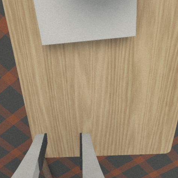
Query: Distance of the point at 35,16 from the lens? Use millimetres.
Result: Approximately 217 mm.
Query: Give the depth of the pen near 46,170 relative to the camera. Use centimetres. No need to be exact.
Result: Approximately 32 cm.
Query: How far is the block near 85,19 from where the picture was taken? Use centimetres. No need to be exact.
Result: Approximately 20 cm.
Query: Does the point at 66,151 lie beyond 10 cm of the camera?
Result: Yes.
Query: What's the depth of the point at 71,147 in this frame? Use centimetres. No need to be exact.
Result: Approximately 31 cm.
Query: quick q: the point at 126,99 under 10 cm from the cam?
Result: No.
